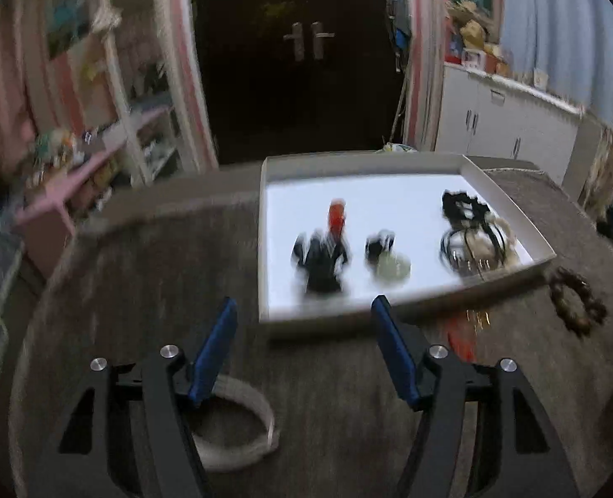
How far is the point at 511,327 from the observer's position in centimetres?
18.1

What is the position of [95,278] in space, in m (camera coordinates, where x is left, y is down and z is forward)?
(0.259, 0.041, 0.238)

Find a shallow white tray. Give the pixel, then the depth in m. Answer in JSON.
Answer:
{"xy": [370, 167], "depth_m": 0.362}

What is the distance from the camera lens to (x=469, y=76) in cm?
97.1

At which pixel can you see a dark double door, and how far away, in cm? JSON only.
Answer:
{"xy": [307, 46], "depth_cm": 127.9}

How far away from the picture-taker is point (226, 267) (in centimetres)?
25.1

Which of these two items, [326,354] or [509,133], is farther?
[509,133]

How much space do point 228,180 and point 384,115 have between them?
5.600 feet

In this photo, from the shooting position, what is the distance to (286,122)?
1.645 m

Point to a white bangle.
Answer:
(236, 422)

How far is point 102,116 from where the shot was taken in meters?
1.063

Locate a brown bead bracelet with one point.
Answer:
(577, 301)

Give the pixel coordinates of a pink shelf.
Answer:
(73, 180)

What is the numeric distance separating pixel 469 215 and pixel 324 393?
0.264m

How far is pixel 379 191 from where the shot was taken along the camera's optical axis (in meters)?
0.335

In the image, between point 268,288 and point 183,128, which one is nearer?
point 268,288

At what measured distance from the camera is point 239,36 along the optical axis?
1.174 meters

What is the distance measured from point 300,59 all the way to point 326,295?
5.520 ft

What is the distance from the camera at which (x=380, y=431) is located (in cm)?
13.9

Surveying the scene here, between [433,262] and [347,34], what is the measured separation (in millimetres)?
1718

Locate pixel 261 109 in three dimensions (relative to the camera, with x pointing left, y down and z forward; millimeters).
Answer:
(304, -949, 1557)

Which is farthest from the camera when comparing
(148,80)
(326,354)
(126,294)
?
(148,80)
